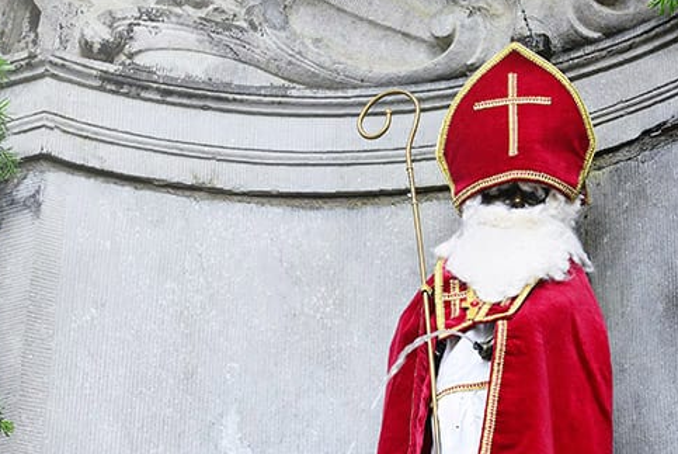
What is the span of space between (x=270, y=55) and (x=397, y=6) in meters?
0.41

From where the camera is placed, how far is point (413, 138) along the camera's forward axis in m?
9.57

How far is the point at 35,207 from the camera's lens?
9404 mm

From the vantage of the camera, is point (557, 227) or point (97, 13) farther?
point (97, 13)

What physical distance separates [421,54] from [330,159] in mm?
566

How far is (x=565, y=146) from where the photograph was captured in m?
8.75

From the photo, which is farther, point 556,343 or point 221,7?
point 221,7

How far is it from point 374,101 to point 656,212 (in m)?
0.76

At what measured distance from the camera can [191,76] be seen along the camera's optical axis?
33.2ft

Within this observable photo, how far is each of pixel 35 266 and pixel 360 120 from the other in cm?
89

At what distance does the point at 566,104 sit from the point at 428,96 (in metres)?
1.22

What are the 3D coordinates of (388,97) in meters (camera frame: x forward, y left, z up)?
(10.11, -0.13, 0.35)

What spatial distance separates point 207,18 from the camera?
34.0 feet

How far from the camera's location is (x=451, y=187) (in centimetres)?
897

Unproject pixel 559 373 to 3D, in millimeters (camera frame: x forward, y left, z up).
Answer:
(8095, -481, -319)

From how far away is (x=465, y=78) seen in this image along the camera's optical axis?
10023 millimetres

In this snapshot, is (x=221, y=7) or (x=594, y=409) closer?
(x=594, y=409)

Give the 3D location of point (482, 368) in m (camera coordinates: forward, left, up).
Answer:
(8.17, -0.32, -0.31)

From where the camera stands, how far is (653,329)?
29.6 ft

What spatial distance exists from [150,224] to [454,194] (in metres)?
1.11

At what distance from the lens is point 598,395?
8.18 metres
